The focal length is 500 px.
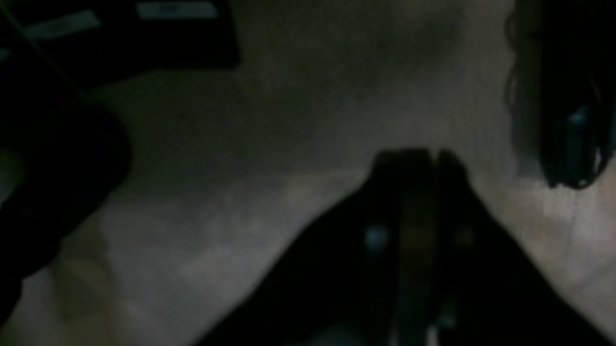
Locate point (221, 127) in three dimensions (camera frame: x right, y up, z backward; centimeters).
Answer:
(-11.2, 6.1, -72.4)

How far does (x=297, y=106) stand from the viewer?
26.80 inches

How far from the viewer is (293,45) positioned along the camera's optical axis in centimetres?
63.3

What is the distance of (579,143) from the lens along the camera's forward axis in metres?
0.576

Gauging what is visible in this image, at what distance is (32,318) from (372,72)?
864 mm

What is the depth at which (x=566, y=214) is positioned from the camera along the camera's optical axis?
703mm

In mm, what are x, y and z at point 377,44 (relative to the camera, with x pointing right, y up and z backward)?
(86, 154, -611)

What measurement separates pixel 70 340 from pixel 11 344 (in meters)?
0.138

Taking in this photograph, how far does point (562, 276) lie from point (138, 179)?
2.279ft

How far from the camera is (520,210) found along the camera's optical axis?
71.1cm

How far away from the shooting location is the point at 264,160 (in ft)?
2.431

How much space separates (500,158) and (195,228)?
49.2 cm

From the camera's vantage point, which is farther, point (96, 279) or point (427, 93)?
point (96, 279)

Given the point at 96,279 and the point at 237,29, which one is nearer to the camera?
the point at 237,29

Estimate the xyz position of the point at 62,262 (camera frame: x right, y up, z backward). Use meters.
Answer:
(-0.417, -0.159, -0.955)

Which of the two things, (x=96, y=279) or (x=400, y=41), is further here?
(x=96, y=279)

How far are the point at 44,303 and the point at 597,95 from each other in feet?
3.368

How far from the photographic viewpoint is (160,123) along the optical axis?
73.9cm

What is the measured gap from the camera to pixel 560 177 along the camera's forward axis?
2.026ft

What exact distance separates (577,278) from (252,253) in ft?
1.821

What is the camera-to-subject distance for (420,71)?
61.7 cm
